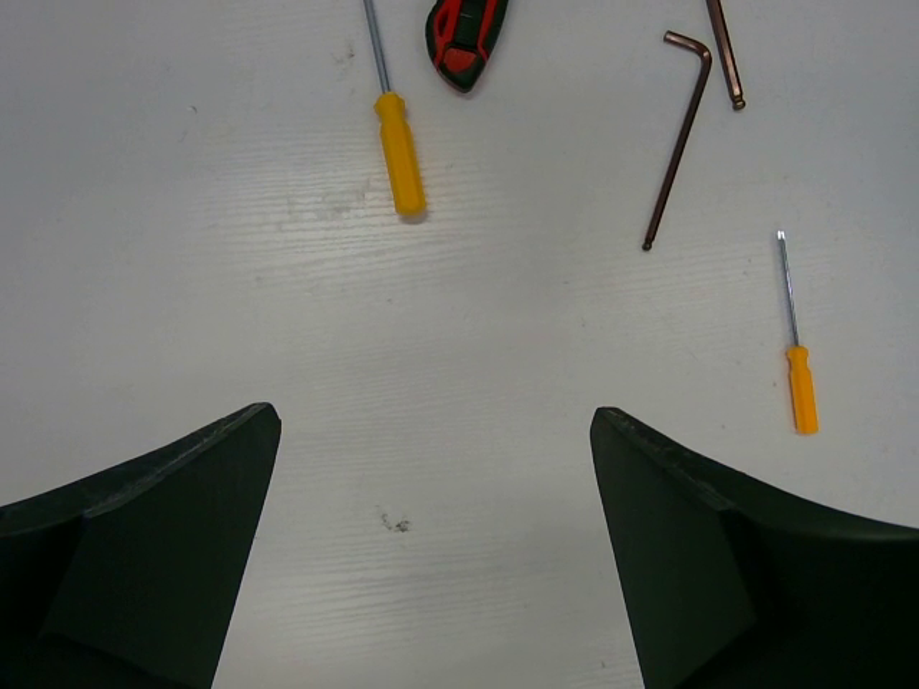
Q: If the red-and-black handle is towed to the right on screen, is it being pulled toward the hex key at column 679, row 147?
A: yes
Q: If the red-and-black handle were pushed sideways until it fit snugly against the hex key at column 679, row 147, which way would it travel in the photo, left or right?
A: right
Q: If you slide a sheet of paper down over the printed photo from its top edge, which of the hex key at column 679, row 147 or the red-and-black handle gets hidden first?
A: the red-and-black handle
